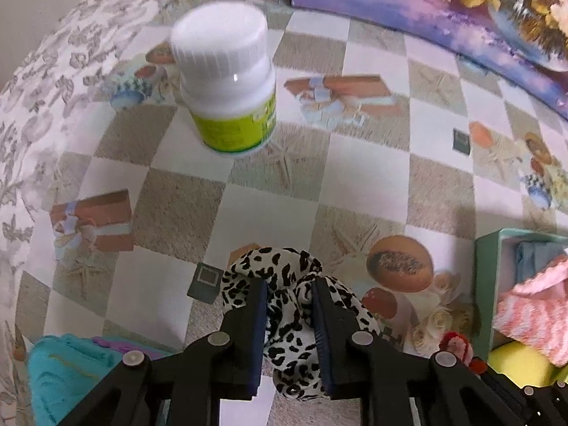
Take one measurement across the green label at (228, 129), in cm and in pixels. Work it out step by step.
True size ≈ 5.0 cm
Opposite edges: (201, 137), (275, 118)
Size in the image = √((275 - 201)² + (137 - 118)²) = 76 px
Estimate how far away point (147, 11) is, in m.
0.270
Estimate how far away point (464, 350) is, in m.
0.111
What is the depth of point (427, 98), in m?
0.223
